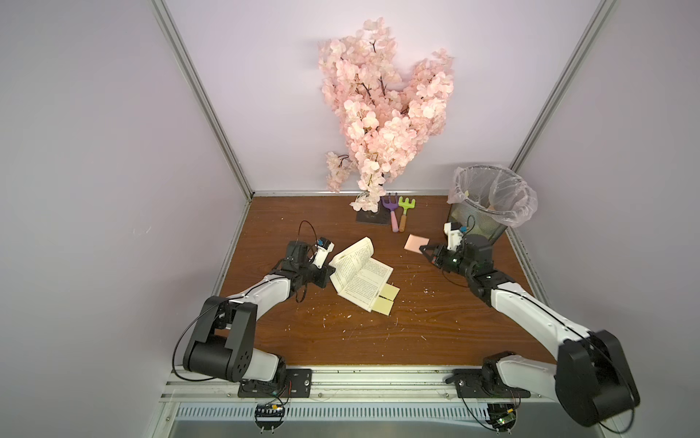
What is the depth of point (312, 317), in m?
0.88
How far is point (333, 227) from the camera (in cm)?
111.3
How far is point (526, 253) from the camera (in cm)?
108.1
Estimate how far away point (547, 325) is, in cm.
47.5
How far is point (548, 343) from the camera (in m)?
0.47
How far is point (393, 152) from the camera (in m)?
0.65
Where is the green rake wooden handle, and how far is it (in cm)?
(405, 204), 117.8 cm
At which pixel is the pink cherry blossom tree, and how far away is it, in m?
(379, 125), 0.674 m
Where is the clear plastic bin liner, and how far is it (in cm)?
(497, 192), 95.7 cm
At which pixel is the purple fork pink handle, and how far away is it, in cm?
(391, 205), 118.4 cm
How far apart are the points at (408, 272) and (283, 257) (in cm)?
47.4
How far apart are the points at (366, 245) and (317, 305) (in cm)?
26.5
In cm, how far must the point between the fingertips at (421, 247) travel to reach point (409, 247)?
4.7
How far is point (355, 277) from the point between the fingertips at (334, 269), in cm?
8.7
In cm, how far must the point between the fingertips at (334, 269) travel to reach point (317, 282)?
10.3
